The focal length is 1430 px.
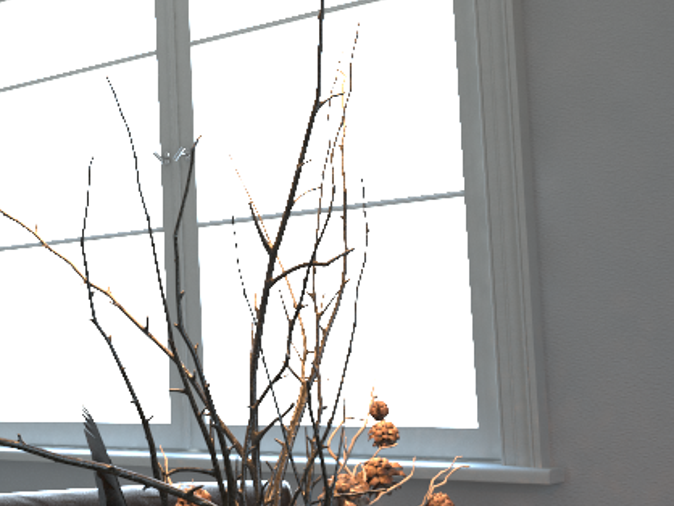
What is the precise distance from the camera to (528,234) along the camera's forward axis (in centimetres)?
348

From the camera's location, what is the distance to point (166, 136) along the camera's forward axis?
4.40 meters

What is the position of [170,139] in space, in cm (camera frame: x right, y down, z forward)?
(-52, -35, 439)

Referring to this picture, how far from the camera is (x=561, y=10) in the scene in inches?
136

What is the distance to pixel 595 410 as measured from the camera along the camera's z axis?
340cm

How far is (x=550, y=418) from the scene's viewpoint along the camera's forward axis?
3.48 meters

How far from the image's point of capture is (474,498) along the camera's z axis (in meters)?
3.62

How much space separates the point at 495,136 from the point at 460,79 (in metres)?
0.22

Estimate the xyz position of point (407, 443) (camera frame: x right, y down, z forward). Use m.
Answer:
(0.18, 0.50, 3.80)

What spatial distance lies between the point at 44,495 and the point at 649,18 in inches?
68.4

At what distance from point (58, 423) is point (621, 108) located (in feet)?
7.44

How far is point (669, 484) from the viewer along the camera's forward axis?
328cm

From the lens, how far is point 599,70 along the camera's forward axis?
3.40 meters

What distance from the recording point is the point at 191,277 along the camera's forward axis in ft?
14.2

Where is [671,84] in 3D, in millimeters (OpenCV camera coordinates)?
(757, -384, 3285)
